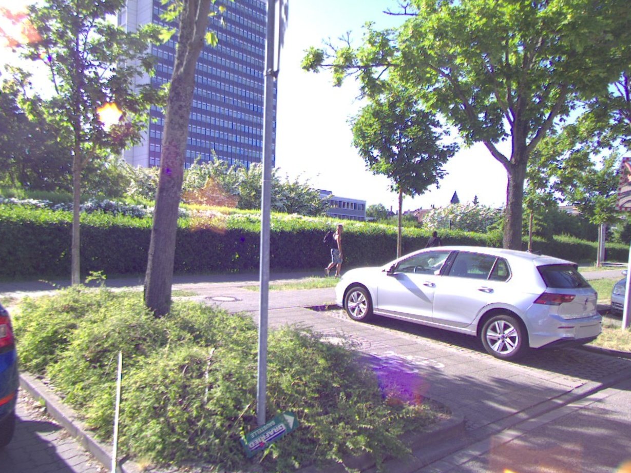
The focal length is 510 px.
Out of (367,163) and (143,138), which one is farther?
(367,163)

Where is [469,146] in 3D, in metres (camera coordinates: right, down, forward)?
(3.25, -1.85, 11.38)

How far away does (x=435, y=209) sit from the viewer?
6626 cm

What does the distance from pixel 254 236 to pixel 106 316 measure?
1171 cm

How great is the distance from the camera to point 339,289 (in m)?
9.61

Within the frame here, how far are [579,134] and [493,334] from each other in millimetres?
11673

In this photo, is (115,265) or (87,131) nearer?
(87,131)

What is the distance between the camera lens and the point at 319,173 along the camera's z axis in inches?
1661

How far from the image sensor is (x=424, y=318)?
324 inches

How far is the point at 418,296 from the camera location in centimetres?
830

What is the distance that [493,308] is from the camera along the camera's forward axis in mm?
7483

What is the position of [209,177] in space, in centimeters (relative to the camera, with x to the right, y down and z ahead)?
(-747, -397, 3542)

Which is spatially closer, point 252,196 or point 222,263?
point 222,263

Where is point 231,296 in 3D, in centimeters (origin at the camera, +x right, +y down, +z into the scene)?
(-175, 120, 1039)

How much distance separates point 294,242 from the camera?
17997 millimetres

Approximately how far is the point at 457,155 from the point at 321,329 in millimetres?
9721

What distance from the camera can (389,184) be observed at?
16883mm

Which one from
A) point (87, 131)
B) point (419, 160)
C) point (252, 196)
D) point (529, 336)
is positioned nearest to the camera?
point (529, 336)

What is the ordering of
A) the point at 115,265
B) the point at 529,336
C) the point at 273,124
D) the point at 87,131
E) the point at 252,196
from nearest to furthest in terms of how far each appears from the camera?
the point at 273,124, the point at 529,336, the point at 87,131, the point at 115,265, the point at 252,196

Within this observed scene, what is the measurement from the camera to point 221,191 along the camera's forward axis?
3651cm

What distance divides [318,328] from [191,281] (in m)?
5.63

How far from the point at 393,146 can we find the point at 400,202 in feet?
6.74

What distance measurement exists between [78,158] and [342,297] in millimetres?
5358
